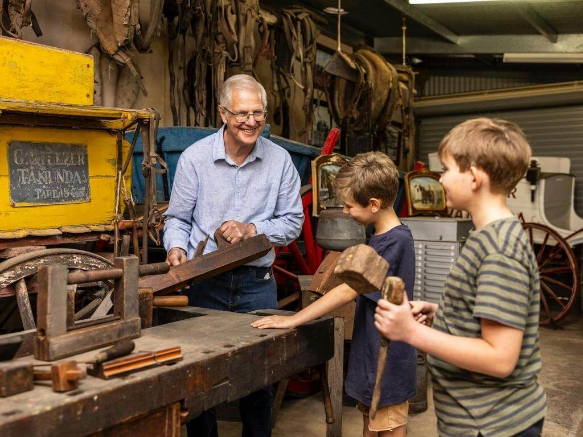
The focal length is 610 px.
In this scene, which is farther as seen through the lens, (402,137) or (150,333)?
(402,137)

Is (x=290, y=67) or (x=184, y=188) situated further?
(x=290, y=67)

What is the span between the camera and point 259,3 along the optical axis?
23.4ft

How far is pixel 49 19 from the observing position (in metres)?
4.72

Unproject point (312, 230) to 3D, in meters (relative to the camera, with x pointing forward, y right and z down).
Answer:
(5.70, 0.20, 0.11)

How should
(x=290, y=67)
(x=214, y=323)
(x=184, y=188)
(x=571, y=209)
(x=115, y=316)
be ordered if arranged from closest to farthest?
(x=115, y=316)
(x=214, y=323)
(x=184, y=188)
(x=290, y=67)
(x=571, y=209)

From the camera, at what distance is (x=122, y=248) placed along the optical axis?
3.21 m

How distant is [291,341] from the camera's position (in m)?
2.06

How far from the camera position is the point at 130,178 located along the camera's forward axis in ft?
11.4

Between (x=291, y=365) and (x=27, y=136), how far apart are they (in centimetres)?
171

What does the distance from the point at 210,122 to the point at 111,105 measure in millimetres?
1016

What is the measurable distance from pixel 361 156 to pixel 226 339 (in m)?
0.87

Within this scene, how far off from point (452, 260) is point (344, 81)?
9.03ft

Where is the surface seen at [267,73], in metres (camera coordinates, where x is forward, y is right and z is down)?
(7.39, -0.29, -1.75)

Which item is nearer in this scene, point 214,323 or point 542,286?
point 214,323

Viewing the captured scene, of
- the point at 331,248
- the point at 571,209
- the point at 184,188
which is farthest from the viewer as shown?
the point at 571,209

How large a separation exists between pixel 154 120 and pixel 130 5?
1.38 meters

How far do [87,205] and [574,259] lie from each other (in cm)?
569

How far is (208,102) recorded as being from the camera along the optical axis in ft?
18.6

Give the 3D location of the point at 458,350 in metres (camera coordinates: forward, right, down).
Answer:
(1.38, 0.37, 0.30)

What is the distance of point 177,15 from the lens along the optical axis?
17.8ft

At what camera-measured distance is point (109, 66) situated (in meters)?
4.93

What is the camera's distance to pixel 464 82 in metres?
10.8
